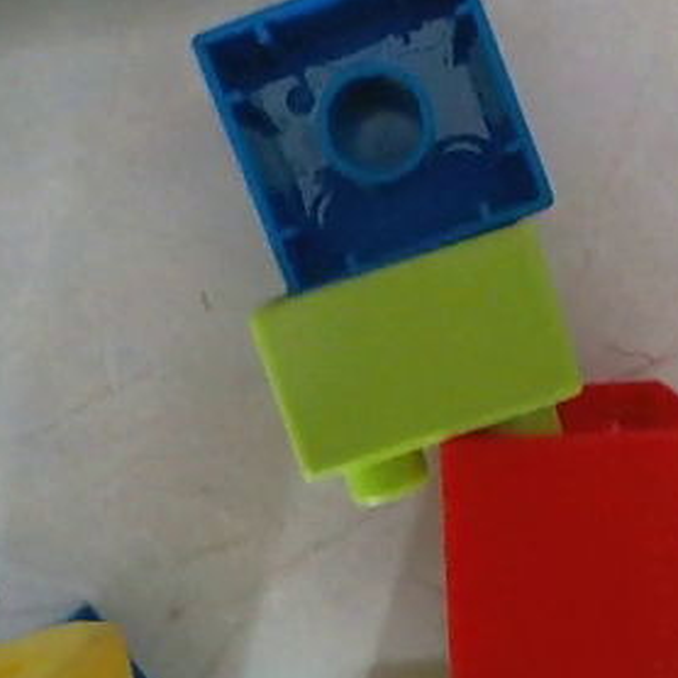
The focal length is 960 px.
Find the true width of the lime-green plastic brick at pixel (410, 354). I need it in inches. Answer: Around 0.8 inches.
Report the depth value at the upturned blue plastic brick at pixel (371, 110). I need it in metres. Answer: Around 0.109 metres.
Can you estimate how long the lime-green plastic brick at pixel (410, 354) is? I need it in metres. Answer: Around 0.031 metres.
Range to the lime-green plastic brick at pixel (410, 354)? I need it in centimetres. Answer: Around 10.1 centimetres.
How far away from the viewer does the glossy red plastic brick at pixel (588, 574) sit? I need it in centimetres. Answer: Around 10.4 centimetres.
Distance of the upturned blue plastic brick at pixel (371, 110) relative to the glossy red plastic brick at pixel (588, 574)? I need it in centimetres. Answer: Around 5.7 centimetres.
